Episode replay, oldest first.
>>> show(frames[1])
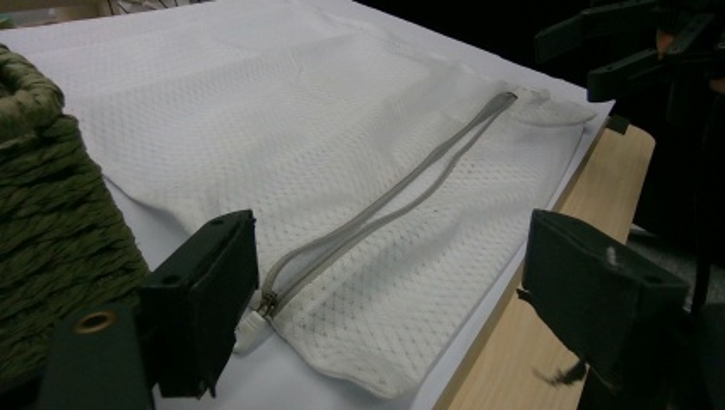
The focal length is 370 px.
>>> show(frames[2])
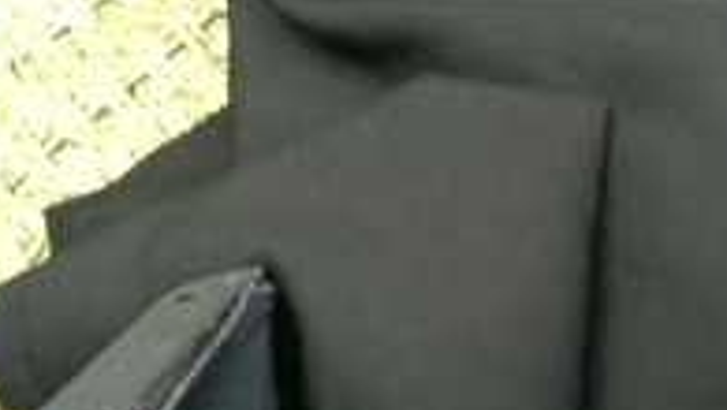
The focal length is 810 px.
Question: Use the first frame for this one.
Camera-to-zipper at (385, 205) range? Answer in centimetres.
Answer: About 26.1 cm from the camera.

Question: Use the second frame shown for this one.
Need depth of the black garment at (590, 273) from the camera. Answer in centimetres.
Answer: I'd estimate 9.5 cm.

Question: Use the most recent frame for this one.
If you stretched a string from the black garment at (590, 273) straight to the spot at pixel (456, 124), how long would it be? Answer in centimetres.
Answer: Just about 3.1 cm.

